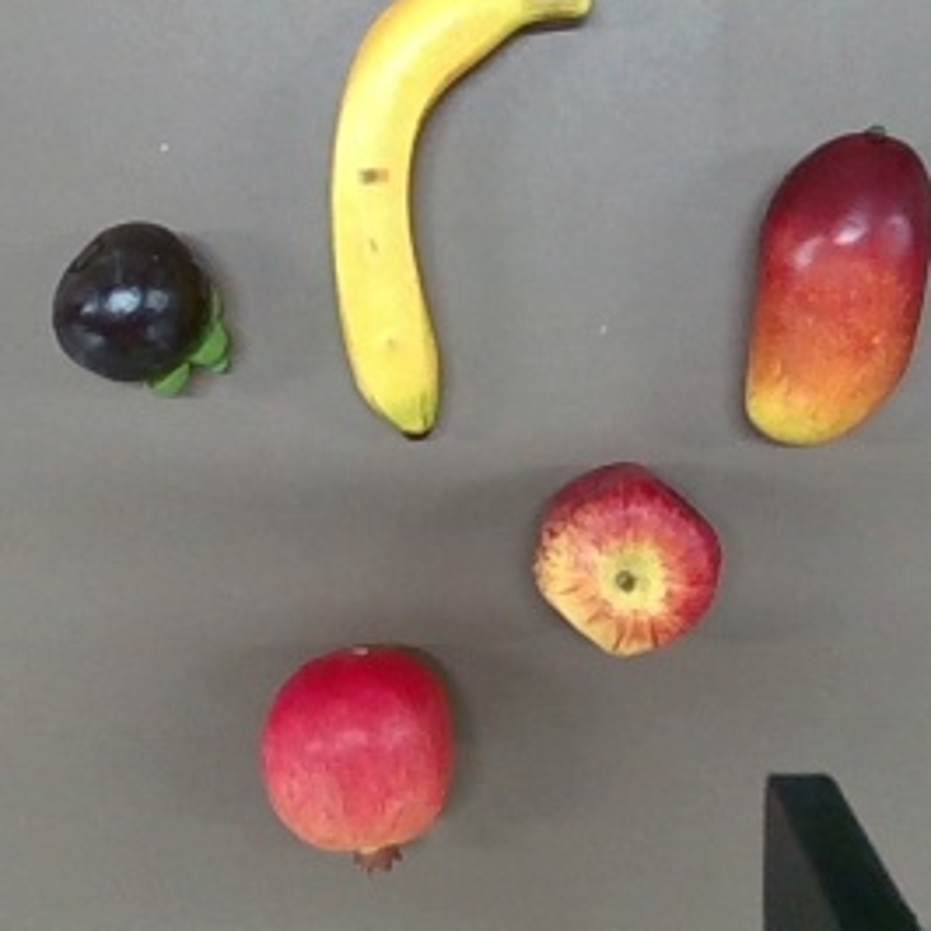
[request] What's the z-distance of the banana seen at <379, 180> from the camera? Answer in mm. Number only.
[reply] 518
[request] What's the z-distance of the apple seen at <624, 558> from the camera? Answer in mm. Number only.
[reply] 503
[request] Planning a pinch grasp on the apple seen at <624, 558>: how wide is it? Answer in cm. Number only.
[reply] 7.1
